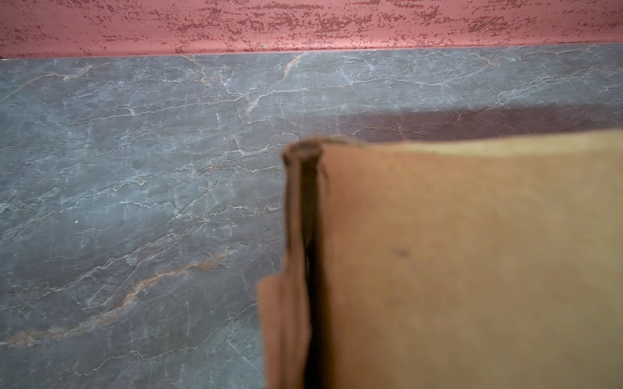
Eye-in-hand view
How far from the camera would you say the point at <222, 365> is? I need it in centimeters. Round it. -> 15 cm.
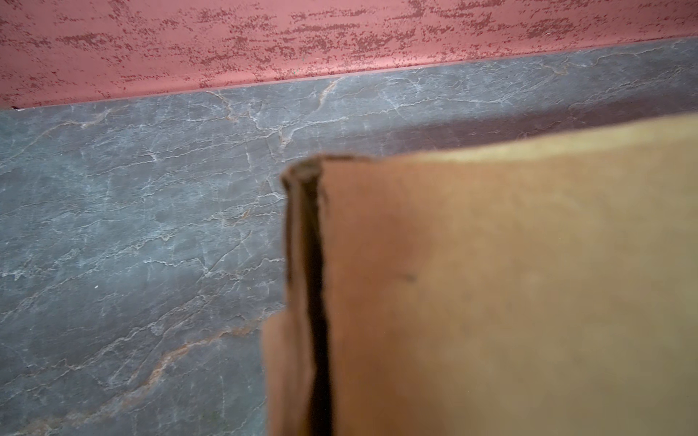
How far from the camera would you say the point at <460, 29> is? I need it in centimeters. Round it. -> 28 cm.
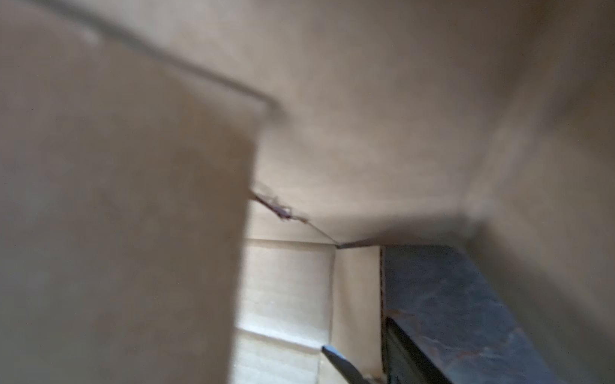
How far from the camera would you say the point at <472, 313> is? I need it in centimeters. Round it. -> 11 cm.
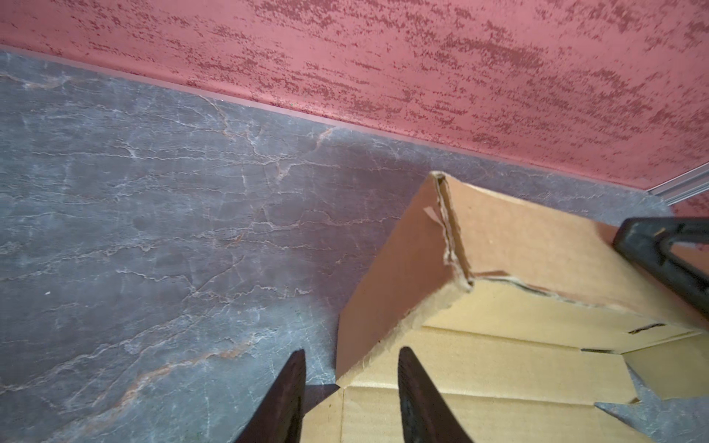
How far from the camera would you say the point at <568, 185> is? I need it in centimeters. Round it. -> 42 cm.
